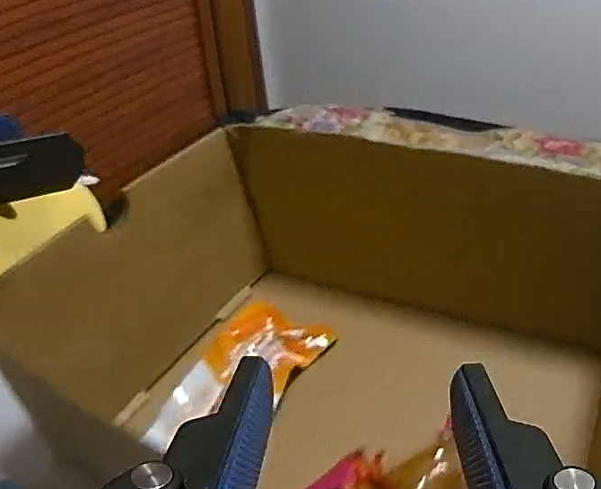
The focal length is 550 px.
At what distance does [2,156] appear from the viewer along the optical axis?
6.05 inches

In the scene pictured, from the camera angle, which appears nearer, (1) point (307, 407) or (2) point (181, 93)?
(1) point (307, 407)

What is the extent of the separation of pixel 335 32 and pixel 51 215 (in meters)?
1.716

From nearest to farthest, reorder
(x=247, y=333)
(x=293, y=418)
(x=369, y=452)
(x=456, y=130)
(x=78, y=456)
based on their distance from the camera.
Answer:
(x=78, y=456) < (x=369, y=452) < (x=293, y=418) < (x=247, y=333) < (x=456, y=130)

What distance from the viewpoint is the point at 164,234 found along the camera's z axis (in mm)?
358

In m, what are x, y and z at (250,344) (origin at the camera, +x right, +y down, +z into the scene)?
(-0.033, 0.065, 0.358)

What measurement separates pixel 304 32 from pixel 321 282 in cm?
198.6

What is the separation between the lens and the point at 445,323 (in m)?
0.371

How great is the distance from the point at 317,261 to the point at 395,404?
0.441 ft

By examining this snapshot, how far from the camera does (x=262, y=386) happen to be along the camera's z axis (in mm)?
112

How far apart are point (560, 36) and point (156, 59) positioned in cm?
139.2

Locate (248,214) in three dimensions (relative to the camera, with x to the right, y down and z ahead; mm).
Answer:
(-40, -23, 424)

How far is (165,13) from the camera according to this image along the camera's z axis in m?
1.083

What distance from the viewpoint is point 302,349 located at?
0.359 meters

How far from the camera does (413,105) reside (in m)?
2.133

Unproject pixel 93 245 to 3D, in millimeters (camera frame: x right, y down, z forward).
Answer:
(-123, 1, 313)

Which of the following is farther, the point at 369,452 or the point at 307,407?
the point at 307,407

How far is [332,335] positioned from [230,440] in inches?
11.25

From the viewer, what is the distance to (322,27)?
2.134 meters

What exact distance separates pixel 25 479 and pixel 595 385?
0.362 metres

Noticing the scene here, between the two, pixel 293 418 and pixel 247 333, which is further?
pixel 247 333

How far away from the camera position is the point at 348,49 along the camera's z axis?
7.015ft

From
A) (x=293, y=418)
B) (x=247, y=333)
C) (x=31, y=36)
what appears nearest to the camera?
(x=293, y=418)
